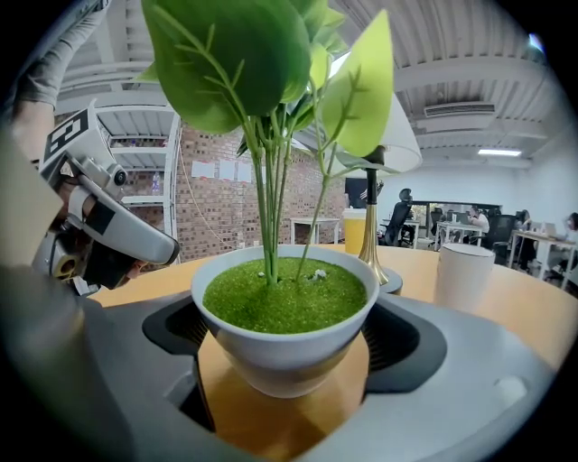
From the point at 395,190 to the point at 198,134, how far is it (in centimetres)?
510.0

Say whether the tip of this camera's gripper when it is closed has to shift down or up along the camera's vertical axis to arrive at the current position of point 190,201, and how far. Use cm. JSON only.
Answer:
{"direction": "up", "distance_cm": 37.8}

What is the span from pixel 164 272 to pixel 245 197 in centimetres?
187.4

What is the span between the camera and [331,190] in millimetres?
3339

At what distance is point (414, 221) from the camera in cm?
234.5

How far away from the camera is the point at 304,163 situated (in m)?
2.70

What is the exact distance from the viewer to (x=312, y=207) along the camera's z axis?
9.670 feet

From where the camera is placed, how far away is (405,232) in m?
2.96

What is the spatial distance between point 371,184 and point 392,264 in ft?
0.84

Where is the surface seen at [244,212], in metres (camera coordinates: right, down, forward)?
(-0.663, -0.219, 2.043)

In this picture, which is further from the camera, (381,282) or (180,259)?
(180,259)

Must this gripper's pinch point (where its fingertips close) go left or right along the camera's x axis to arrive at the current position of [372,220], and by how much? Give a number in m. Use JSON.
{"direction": "right", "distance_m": 0.145}

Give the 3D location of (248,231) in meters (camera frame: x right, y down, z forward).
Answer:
(-0.614, 0.074, 2.123)

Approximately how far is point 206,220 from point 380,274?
1974 mm

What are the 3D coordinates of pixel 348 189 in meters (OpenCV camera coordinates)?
(0.885, -0.539, 1.872)

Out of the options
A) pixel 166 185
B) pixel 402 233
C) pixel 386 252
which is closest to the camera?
pixel 386 252

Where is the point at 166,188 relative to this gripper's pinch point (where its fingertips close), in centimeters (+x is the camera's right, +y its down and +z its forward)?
(-100.1, -37.6, 79.5)

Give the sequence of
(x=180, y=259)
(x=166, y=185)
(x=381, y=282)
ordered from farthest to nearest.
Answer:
(x=180, y=259)
(x=166, y=185)
(x=381, y=282)

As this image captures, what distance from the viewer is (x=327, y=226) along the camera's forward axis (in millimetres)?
3267

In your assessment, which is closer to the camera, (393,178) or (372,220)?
(372,220)

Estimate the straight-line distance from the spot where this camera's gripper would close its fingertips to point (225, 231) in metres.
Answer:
1.99

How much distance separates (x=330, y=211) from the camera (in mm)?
3359

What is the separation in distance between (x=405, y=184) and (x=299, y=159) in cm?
352.2

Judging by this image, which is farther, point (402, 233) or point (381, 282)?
point (402, 233)

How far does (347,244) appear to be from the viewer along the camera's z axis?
389 mm

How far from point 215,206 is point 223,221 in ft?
0.81

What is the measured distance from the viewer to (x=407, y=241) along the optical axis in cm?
300.6
